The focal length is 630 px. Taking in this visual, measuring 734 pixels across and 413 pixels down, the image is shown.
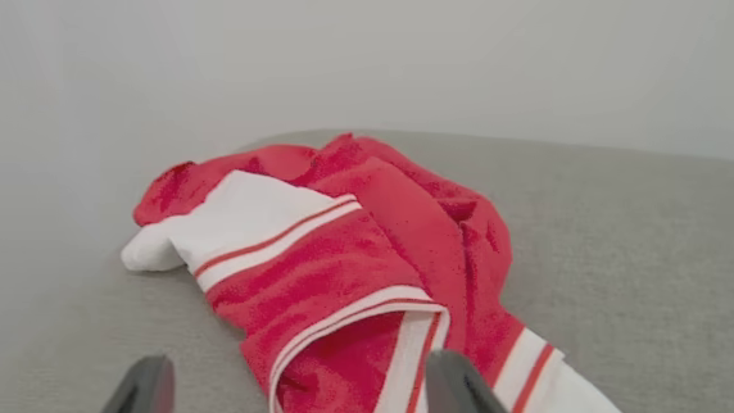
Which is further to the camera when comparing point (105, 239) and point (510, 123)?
point (105, 239)

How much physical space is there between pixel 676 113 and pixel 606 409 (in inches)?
19.04

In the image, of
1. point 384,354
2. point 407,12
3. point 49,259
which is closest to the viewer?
point 384,354

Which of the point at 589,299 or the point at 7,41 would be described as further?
the point at 7,41

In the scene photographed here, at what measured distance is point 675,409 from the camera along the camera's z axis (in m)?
0.251

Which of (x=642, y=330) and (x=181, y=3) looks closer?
(x=642, y=330)

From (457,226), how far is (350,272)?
0.060 m

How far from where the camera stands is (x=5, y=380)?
28.5 centimetres

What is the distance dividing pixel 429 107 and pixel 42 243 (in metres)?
0.564

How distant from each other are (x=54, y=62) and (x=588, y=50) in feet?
2.120

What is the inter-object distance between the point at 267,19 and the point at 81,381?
531 millimetres

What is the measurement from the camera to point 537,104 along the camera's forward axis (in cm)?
68.5

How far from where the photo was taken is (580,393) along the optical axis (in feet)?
0.830

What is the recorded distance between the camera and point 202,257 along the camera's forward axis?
0.329 metres

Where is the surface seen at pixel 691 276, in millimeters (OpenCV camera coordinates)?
(158, 35, 325)

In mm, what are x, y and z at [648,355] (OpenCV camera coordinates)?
(119, 64, 276)

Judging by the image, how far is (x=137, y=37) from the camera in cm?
77.9

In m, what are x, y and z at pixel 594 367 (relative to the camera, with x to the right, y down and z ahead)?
(0.095, 0.068, 0.271)

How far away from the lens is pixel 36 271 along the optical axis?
854mm

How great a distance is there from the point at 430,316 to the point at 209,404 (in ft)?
0.330

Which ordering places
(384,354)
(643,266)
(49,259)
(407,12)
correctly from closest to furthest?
(384,354)
(643,266)
(407,12)
(49,259)

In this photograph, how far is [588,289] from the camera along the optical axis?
0.317 m

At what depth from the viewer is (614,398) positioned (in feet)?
0.843
